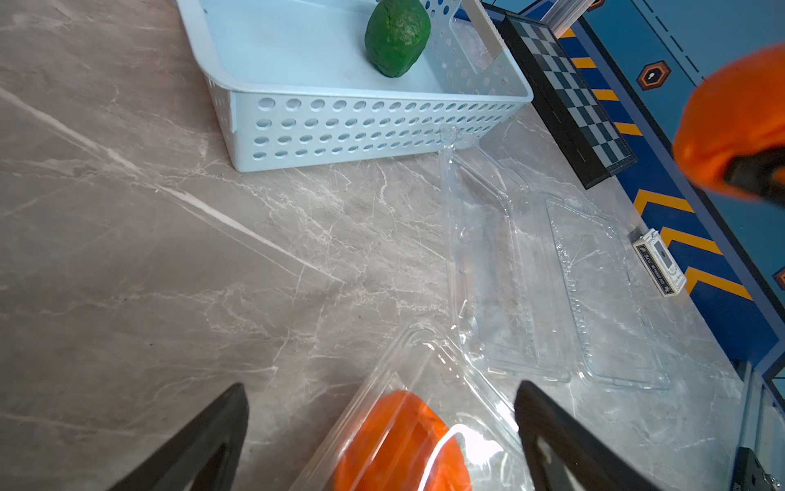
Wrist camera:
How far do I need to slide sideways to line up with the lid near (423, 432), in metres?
About 0.020 m right, I think.
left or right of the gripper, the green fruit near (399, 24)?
Right, no doubt.
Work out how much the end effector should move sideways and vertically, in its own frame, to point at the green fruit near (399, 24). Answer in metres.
Go 0.014 m right and 0.148 m up.
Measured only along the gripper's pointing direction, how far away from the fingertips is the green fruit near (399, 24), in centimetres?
28.9 cm or so.
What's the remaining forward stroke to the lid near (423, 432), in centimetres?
The lid near (423, 432) is 2.4 cm ahead.
